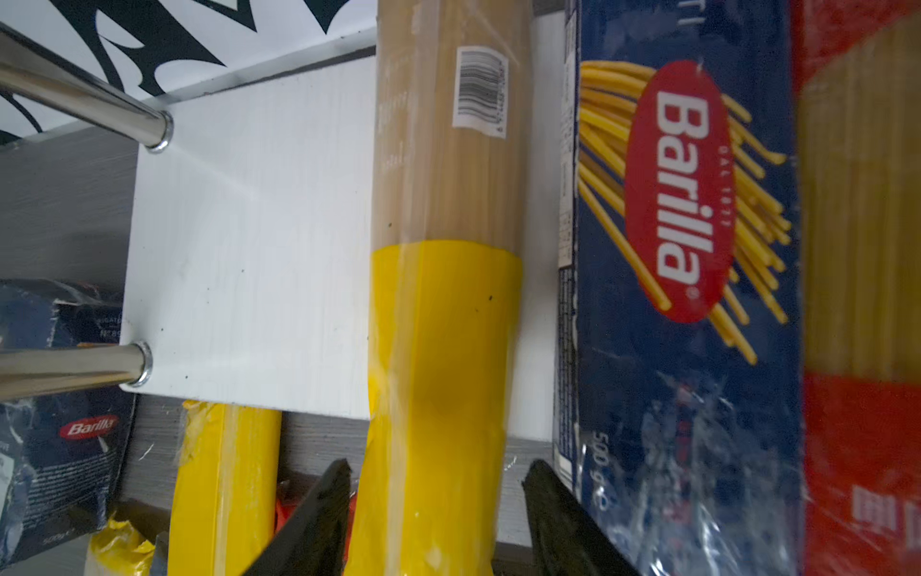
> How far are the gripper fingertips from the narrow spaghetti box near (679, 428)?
78 millimeters
